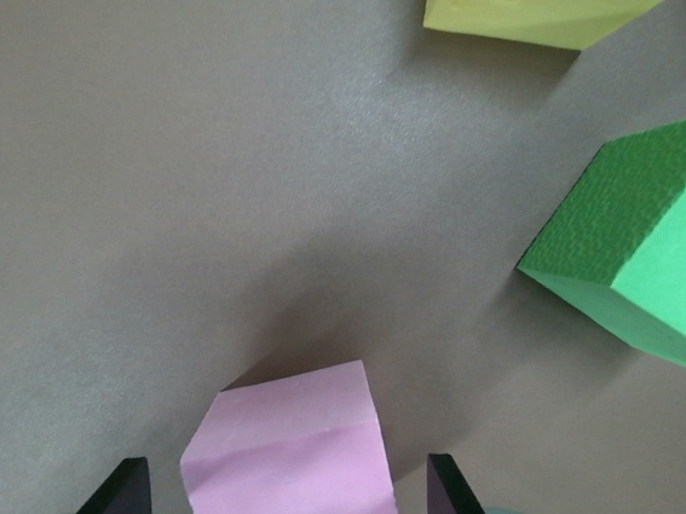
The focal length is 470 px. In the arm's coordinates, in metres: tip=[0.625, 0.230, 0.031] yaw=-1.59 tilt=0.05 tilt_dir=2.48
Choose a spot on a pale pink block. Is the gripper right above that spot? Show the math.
Pale pink block: at (288, 486)
Where the gripper would land: (289, 462)
Gap right in the picture ≈ 0.003 m
Gap up in the picture ≈ 0.007 m (as if seen from straight overhead; perspective puts the point's pixel below the landing spot)
Picture right, in the arm's axes = (cos(yaw), sin(yaw)) = (cos(-1.59), sin(-1.59)) = (-0.019, -1.000)
Picture up, in the arm's axes = (-sin(yaw), cos(yaw)) = (1.000, -0.019)
Move = gap right * picture right + gap up * picture up = 0.003 * (-0.019, -1.000) + 0.007 * (1.000, -0.019) = (0.007, -0.003) m
Goal = tip + move = (0.625, 0.230) + (0.007, -0.003) = (0.632, 0.227) m
Distance to move = sqrt(0.007^2 + (-0.003)^2) = 0.008 m
Lined up (within 0.02 m)? 0.008 < 0.02, so yes
